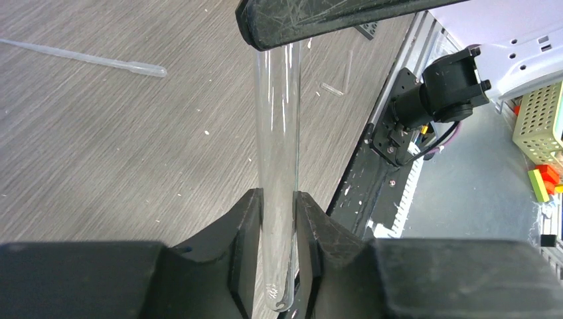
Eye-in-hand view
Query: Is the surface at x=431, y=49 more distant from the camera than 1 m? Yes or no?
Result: No
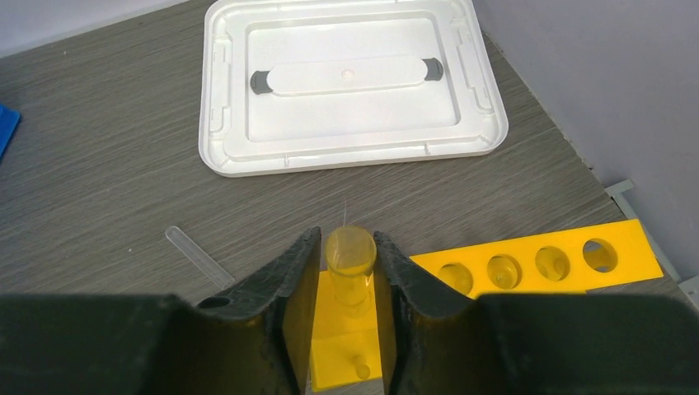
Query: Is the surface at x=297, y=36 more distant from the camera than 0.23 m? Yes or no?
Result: Yes
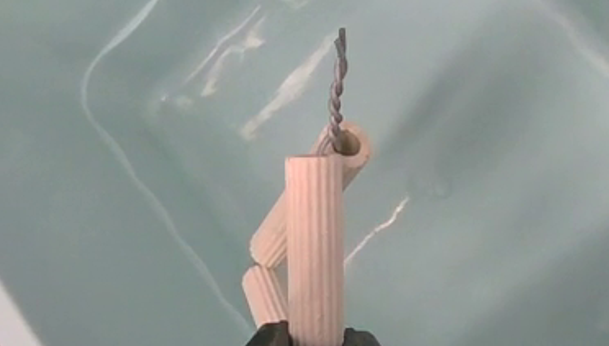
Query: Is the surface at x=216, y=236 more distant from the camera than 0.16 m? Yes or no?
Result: Yes
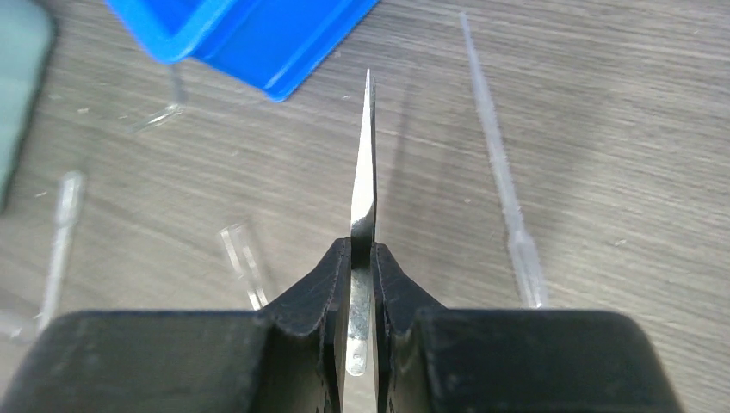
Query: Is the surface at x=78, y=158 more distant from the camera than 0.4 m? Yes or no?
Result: No
